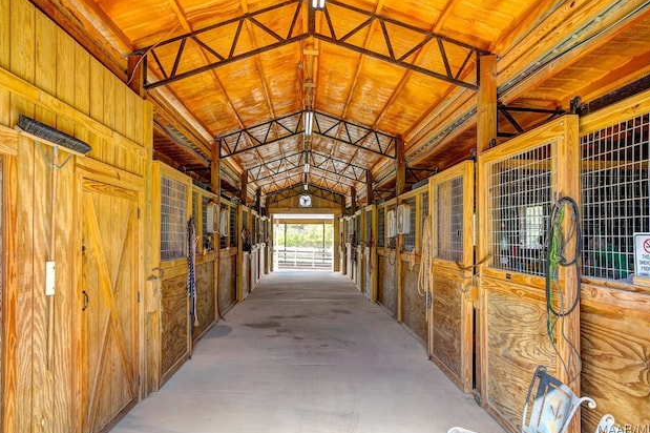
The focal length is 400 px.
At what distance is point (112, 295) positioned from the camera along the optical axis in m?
3.10

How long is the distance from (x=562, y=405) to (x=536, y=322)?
2.94 ft

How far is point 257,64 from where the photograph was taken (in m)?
5.25

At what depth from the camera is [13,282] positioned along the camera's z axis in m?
1.97

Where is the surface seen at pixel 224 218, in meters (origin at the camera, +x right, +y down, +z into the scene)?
(-1.82, 0.03, 7.35)

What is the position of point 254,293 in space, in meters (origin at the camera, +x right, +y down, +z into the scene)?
(-1.79, 1.97, 10.32)

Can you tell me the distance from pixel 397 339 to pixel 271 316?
101 inches

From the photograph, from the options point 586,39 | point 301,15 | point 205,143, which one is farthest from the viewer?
point 205,143

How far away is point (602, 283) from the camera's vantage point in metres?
2.12

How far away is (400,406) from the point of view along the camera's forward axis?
3.40 m

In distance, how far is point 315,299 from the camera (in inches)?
368

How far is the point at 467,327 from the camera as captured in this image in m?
3.69

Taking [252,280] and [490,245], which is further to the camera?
[252,280]

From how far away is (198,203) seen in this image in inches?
222

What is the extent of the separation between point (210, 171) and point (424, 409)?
5868 millimetres

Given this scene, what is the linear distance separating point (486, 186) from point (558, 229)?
1.17m

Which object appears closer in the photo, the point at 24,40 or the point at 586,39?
the point at 24,40

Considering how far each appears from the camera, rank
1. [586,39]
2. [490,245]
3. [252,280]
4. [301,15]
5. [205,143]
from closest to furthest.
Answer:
1. [586,39]
2. [490,245]
3. [301,15]
4. [205,143]
5. [252,280]

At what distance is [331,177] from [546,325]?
11.5 m

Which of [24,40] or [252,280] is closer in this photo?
[24,40]

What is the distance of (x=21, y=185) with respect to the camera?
6.71 ft

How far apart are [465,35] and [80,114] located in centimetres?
334

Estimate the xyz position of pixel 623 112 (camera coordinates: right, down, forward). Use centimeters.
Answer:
(148, -51, 199)
